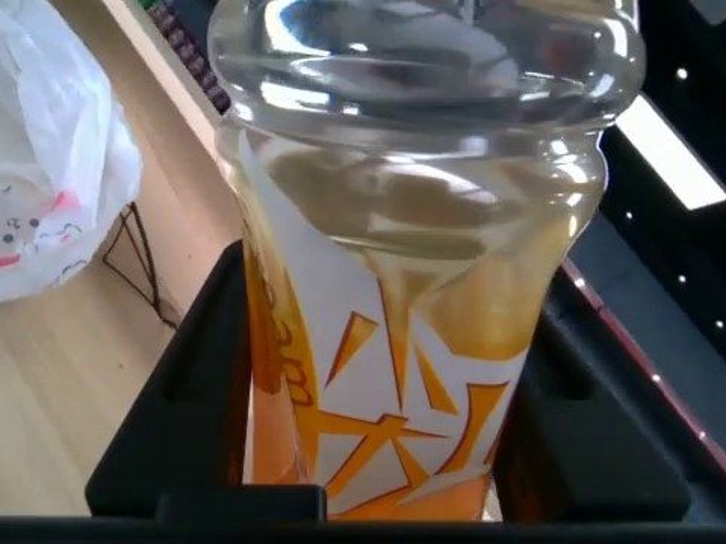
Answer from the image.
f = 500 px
Question: Distance of the point at (226, 222) from the lens?
(A) 55.9 cm
(B) 28.7 cm
Answer: A

Question: Tell me the distance from the viewpoint to the point at (74, 398).
(A) 32.7 cm
(B) 67.1 cm
Answer: A

Question: The point at (136, 70) farther than the point at (15, 277) by?
(A) 29.7 cm
(B) 54.8 cm
Answer: A

Question: How far do you reckon the point at (80, 345) is from the point at (15, 277)?
(A) 10.7 cm
(B) 7.6 cm
Answer: A

Question: depth from camera for the point at (80, 241)
(A) 32.0 cm
(B) 19.3 cm
(C) 7.0 cm
(D) 11.6 cm
Answer: A

Question: Measure how far the point at (226, 222) and the point at (80, 241) are from each other.
(A) 24.4 cm
(B) 8.0 cm
(C) 4.6 cm
(D) 14.0 cm
Answer: A

Question: Range to the point at (80, 345)?
(A) 36.8 cm
(B) 53.5 cm
Answer: A

Question: Please tell me the depth of the point at (49, 56) as seen from the camera.
(A) 194.5 cm
(B) 35.6 cm
(C) 110.4 cm
(D) 62.7 cm
Answer: B

